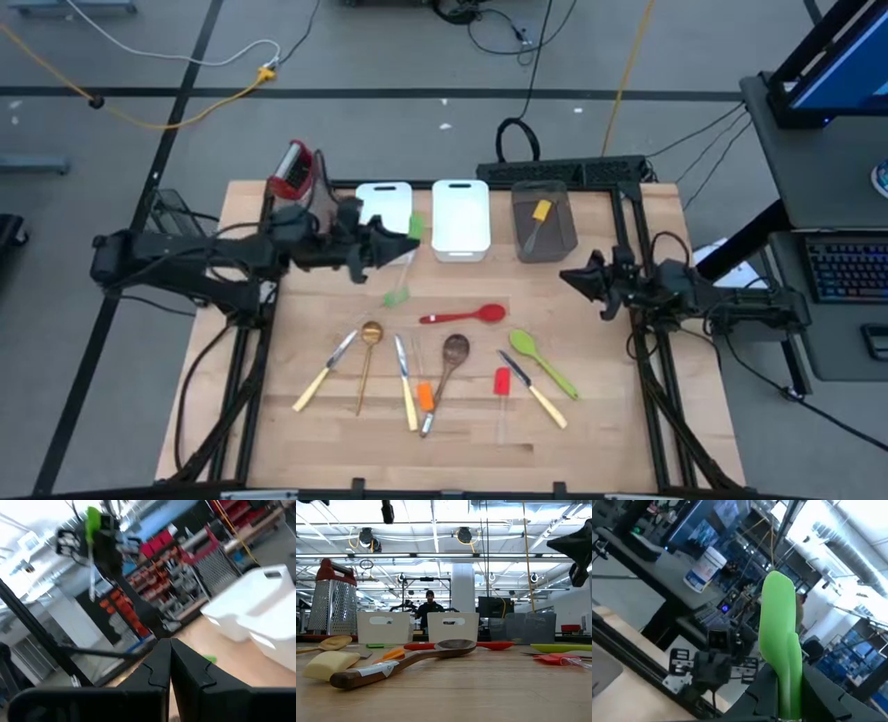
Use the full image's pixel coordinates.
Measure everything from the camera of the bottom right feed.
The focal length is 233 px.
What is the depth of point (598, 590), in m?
2.565
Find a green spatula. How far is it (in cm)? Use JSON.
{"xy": [779, 647], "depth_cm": 9.4}
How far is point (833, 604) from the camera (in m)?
4.898
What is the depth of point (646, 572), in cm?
89.9
